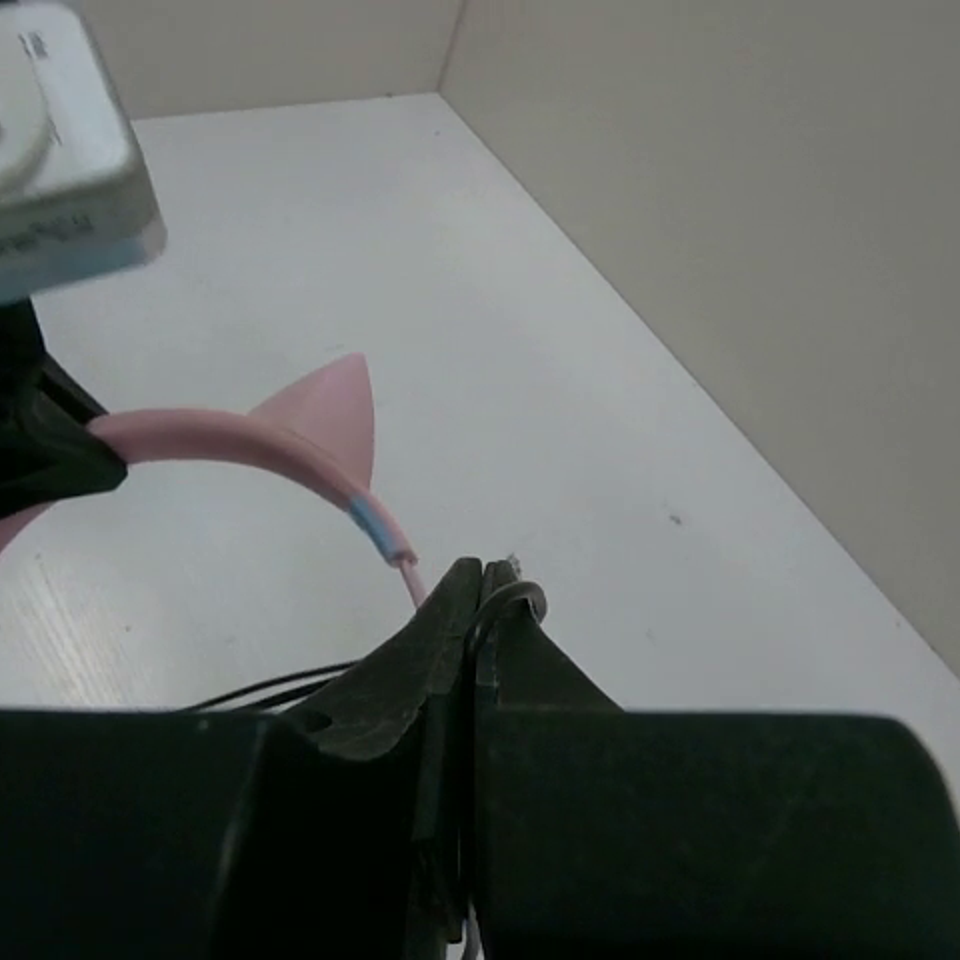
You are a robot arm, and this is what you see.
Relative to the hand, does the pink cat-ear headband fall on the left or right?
Left
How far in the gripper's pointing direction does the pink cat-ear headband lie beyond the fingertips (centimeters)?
Approximately 10.3 cm
